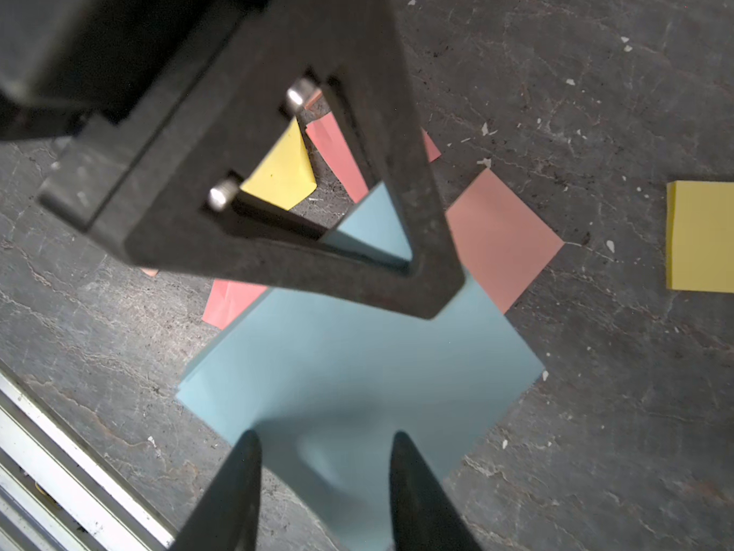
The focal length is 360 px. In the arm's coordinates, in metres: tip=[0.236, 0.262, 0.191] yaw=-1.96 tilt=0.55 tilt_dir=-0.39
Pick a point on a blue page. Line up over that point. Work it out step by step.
Blue page: pixel (321, 371)
Going straight down, the gripper lands at: (331, 435)
Error right in the picture ≈ -0.003 m
Error up in the picture ≈ 0.018 m
Picture right, in the arm's axes = (cos(yaw), sin(yaw)) = (cos(-1.96), sin(-1.96)) = (-0.379, -0.925)
Picture up, in the arm's axes = (-sin(yaw), cos(yaw)) = (0.925, -0.379)
Move = error right × picture right + error up × picture up = -0.003 × (-0.379, -0.925) + 0.018 × (0.925, -0.379) = (0.018, -0.004) m
Goal = tip + move = (0.236, 0.262) + (0.018, -0.004) = (0.254, 0.258) m
Distance to move = √(0.018² + (-0.004)²) = 0.018 m
Lined up already (within 0.02 m)? 0.018 < 0.02, so yes
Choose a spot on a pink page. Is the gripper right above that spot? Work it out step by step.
Pink page: pixel (507, 246)
Going straight down, the gripper lands at: (331, 435)
Error right in the picture ≈ 0.131 m
Error up in the picture ≈ 0.065 m
Picture right, in the arm's axes = (cos(yaw), sin(yaw)) = (cos(-1.96), sin(-1.96)) = (-0.379, -0.925)
Picture up, in the arm's axes = (-sin(yaw), cos(yaw)) = (0.925, -0.379)
Move = error right × picture right + error up × picture up = 0.131 × (-0.379, -0.925) + 0.065 × (0.925, -0.379) = (0.010, -0.146) m
Goal = tip + move = (0.236, 0.262) + (0.010, -0.146) = (0.246, 0.116) m
Distance to move = √(0.010² + (-0.146)²) = 0.146 m
Lined up (within 0.02 m)? 0.146 ≥ 0.02, so no
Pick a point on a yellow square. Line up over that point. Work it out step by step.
Yellow square: pixel (729, 221)
Going straight down, the gripper lands at: (331, 435)
Error right in the picture ≈ 0.300 m
Error up in the picture ≈ 0.083 m
Picture right, in the arm's axes = (cos(yaw), sin(yaw)) = (cos(-1.96), sin(-1.96)) = (-0.379, -0.925)
Picture up, in the arm's axes = (-sin(yaw), cos(yaw)) = (0.925, -0.379)
Move = error right × picture right + error up × picture up = 0.300 × (-0.379, -0.925) + 0.083 × (0.925, -0.379) = (-0.037, -0.309) m
Goal = tip + move = (0.236, 0.262) + (-0.037, -0.309) = (0.199, -0.047) m
Distance to move = √((-0.037)² + (-0.309)²) = 0.311 m
Lined up already (within 0.02 m)? 0.311 ≥ 0.02, so no
